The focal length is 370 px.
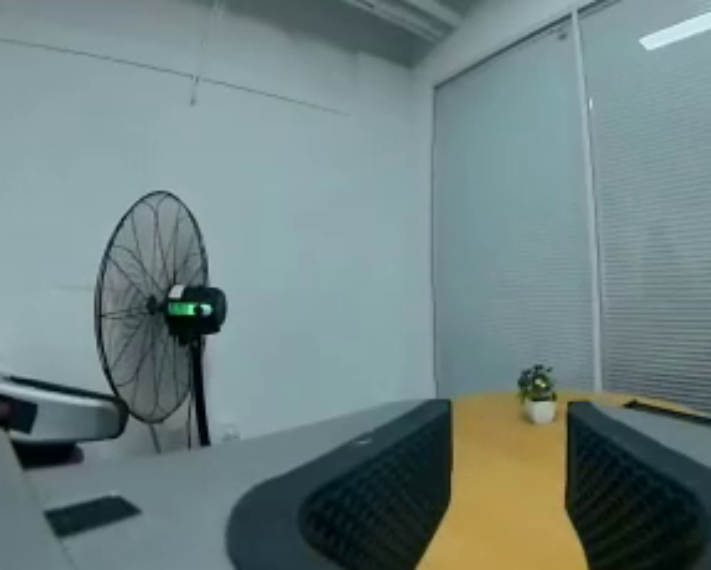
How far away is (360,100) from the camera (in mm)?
2348

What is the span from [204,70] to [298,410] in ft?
6.23

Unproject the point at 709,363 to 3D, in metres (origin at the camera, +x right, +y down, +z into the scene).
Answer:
(1.109, 0.324, 0.869)

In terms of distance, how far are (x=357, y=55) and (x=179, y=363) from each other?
2.09 m

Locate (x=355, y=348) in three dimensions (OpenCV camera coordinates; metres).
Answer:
(-0.006, 0.359, 2.257)

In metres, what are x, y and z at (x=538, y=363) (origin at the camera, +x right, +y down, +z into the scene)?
(0.793, 0.382, 1.567)

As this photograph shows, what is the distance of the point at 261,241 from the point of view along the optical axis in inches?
83.11

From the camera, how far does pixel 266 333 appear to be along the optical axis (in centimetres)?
210.6

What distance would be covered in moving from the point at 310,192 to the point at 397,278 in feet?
2.38

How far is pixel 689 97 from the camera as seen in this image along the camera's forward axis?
83.7 centimetres

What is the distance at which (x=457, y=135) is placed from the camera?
2058 millimetres

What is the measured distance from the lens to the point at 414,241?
2.38m

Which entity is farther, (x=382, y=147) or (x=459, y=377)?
(x=382, y=147)

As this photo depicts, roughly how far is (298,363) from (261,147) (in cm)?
117.6

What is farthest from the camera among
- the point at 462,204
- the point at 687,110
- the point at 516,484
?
the point at 462,204

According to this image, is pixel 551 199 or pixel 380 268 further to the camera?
pixel 380 268

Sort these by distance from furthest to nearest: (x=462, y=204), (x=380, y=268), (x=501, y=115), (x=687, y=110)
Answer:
(x=380, y=268)
(x=462, y=204)
(x=501, y=115)
(x=687, y=110)

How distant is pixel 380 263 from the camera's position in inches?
91.62

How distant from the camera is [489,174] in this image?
1.81 metres

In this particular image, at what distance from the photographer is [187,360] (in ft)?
4.90

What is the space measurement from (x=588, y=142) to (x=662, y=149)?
0.34 metres

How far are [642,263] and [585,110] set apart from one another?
0.72 meters

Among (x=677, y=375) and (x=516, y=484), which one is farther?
(x=677, y=375)
